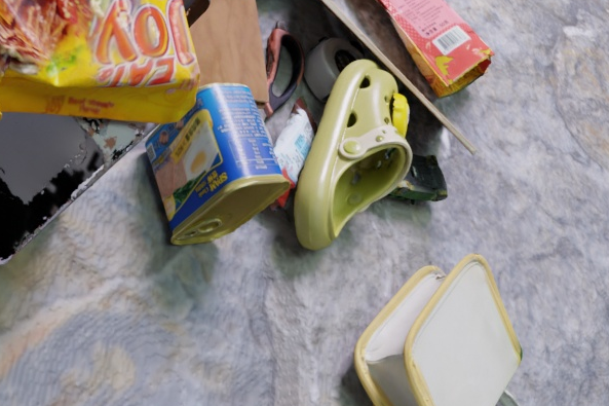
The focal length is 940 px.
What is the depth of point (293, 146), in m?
0.766
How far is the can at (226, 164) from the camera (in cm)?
68.8
